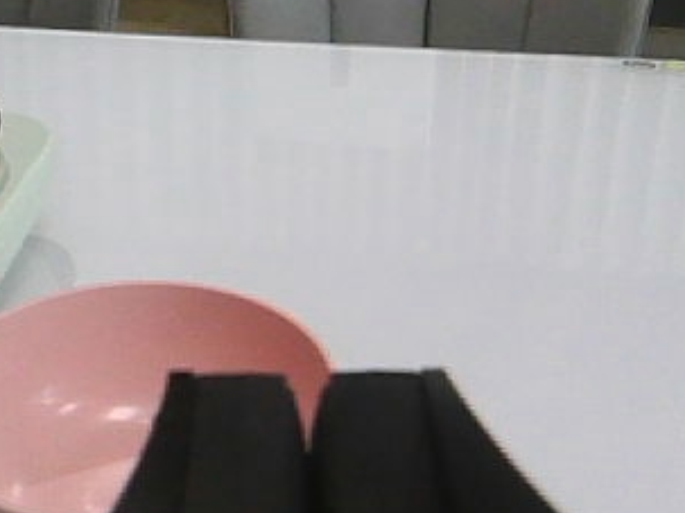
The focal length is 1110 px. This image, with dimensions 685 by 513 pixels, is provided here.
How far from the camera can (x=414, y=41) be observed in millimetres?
1346

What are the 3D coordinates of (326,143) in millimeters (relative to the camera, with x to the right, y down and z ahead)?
(-10, -73, 714)

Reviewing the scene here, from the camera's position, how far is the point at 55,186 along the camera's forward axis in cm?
63.1

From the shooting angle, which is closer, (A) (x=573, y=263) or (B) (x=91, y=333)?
(B) (x=91, y=333)

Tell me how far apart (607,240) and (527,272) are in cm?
6.2

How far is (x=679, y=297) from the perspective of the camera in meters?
0.560

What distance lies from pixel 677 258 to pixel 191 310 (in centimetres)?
29.3

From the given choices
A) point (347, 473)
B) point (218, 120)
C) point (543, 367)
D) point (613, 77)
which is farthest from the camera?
point (613, 77)

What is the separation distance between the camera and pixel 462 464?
0.311ft

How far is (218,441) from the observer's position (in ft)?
0.328

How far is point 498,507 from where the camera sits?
0.089 m

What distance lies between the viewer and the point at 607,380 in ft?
1.608

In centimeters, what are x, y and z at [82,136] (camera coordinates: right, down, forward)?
(-16.7, -7.6, 70.2)

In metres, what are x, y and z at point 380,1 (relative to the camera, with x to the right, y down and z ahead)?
(0.047, -0.306, 1.319)

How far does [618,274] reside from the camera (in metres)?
0.576

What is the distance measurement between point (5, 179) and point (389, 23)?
896 mm

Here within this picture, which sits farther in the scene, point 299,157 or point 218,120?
point 218,120

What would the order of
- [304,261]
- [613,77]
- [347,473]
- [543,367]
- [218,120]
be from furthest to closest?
1. [613,77]
2. [218,120]
3. [304,261]
4. [543,367]
5. [347,473]

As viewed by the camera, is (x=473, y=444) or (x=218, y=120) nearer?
(x=473, y=444)

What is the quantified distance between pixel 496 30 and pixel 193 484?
126.4 centimetres

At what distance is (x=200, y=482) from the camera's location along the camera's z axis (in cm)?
9.3

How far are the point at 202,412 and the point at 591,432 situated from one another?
37.3cm

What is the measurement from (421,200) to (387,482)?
1.812 ft
